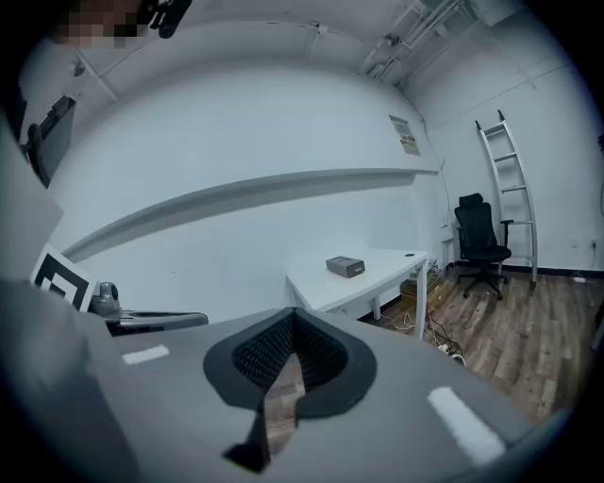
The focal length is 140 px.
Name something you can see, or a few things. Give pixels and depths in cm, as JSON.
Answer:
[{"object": "table", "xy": [373, 284], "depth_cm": 59.8}, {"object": "box", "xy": [346, 267], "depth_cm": 74.1}]

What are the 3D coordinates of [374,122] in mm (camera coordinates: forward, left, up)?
(1226, -847, 1285)

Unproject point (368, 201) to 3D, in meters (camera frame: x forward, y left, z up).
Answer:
(1.341, -0.713, 0.364)

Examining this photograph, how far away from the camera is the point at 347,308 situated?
1.885 feet

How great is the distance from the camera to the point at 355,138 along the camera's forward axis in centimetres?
114.6

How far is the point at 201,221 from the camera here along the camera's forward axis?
0.987m

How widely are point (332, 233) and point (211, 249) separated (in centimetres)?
100.3

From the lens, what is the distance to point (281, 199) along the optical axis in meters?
1.136

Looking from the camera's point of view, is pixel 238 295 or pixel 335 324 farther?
pixel 238 295

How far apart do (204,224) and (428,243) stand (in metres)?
2.500

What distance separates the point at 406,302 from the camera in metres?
1.345

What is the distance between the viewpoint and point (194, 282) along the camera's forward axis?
963 mm

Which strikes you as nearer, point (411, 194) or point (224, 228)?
point (224, 228)

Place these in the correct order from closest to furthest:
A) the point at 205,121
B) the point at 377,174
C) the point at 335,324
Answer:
the point at 335,324 → the point at 205,121 → the point at 377,174

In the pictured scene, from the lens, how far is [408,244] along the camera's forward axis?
1.480 metres

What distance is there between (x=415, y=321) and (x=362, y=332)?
1686 mm

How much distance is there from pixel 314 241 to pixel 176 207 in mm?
1176

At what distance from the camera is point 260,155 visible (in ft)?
3.096
